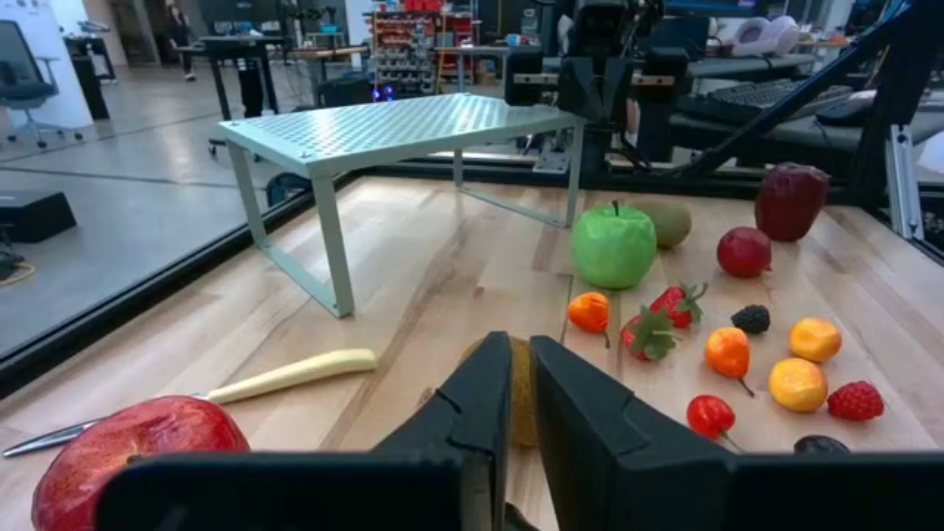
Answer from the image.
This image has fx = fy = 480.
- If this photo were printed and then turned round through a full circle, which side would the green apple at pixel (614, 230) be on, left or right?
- right
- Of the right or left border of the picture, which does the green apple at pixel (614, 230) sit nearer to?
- right
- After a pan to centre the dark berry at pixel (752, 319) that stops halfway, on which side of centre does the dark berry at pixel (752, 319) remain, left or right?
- right
